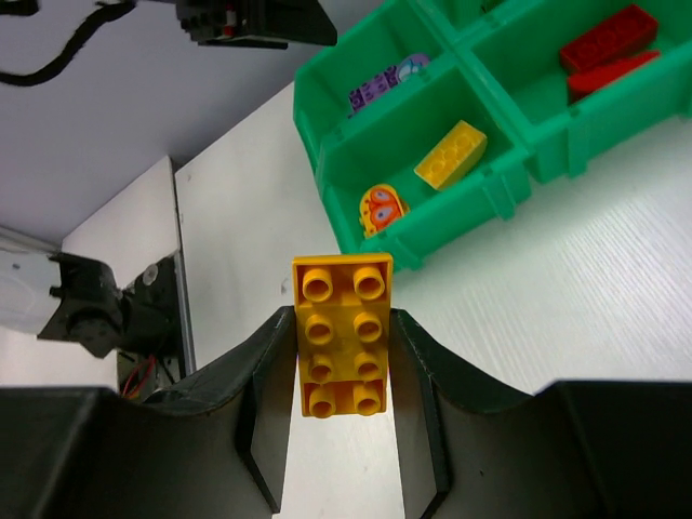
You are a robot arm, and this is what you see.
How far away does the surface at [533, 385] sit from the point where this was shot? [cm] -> 30.8
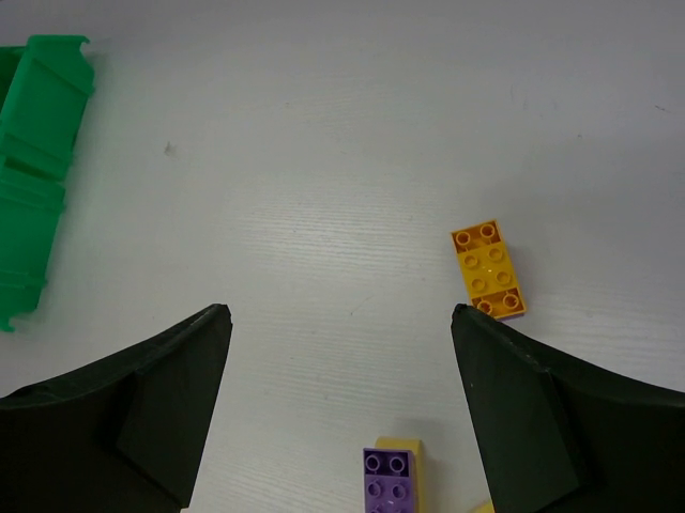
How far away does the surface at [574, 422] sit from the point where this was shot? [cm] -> 6.9
